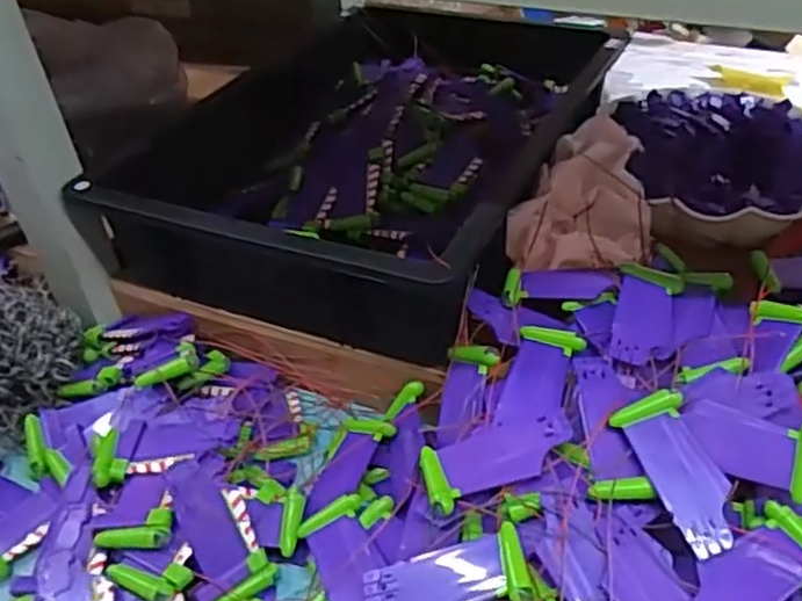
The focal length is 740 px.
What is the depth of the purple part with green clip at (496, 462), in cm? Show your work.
Edges: (425, 485), (571, 430)
Actual size ≈ 9.1 cm
Apparent size = √((571 - 425)² + (485 - 430)²) = 156 px
Distance = focal length × actual size / apparent size = 740 × 9.1 / 156 = 43.2 cm
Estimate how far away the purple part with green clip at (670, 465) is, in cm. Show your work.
Edges: (635, 400), (731, 547)
Actual size ≈ 9.7 cm
Apparent size = √((731 - 635)² + (547 - 400)²) = 176 px
Distance = focal length × actual size / apparent size = 740 × 9.7 / 176 = 40.8 cm
